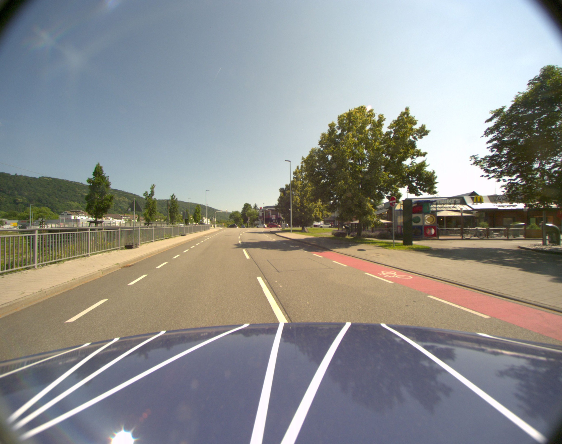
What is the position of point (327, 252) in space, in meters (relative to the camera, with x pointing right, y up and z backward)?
(2.65, -1.63, -11.47)

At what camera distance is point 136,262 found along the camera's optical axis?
8771 mm

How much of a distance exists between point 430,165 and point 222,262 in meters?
15.3

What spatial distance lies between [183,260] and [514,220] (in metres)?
40.6

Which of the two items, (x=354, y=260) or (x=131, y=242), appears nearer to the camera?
(x=354, y=260)

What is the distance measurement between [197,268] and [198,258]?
2.41m

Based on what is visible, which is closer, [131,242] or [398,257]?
[398,257]

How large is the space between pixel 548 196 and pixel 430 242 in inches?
342

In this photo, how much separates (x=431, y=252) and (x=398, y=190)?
20.7ft

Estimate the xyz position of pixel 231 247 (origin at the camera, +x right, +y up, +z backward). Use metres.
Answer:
(-3.38, -1.59, -13.24)

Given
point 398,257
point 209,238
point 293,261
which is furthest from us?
point 209,238

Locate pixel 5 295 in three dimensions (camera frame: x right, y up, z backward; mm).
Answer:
(-6279, -1620, -4473)

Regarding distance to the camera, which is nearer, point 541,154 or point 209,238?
point 541,154

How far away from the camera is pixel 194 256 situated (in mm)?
10298

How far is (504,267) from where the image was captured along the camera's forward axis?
7.14m

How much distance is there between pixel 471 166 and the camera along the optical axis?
40.4 ft

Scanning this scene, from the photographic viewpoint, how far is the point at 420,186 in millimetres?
13683

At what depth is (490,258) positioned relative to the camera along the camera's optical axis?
30.3ft

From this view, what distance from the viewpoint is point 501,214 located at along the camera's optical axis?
27.3 metres

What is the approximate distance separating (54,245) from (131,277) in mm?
3633

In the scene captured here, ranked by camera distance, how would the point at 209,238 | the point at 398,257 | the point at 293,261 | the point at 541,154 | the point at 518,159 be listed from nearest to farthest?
the point at 293,261, the point at 398,257, the point at 541,154, the point at 518,159, the point at 209,238

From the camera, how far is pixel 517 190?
1271 cm

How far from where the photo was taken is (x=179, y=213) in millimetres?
26231
